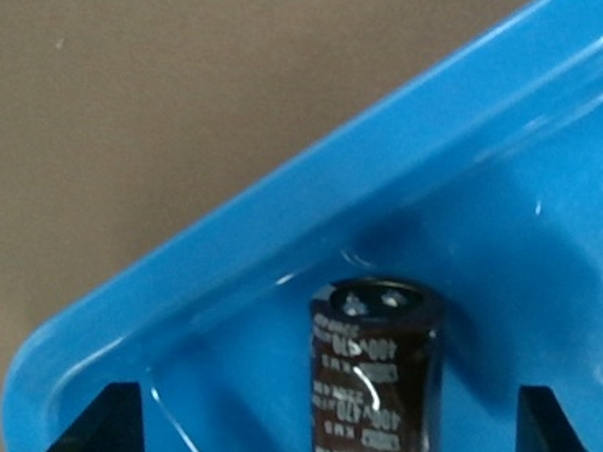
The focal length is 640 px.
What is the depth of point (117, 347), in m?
0.14
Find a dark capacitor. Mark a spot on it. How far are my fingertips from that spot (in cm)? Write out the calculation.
Where the fingertips would meet: pixel (330, 420), depth ≈ 16.4 cm
Dark capacitor: pixel (378, 419), depth ≈ 13.1 cm
Ahead = object depth − fingertip depth = 13.1 − 16.4 = -3.3 cm
Right of the fingertips ≈ 1.2 cm
Down from the fingertips ≈ -1.3 cm
Distance = √(ahead² + right² + down²) = √((-3.3)² + 1.2² + (-1.3)²) = 3.7 cm
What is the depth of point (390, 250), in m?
0.15
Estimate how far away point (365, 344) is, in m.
0.13
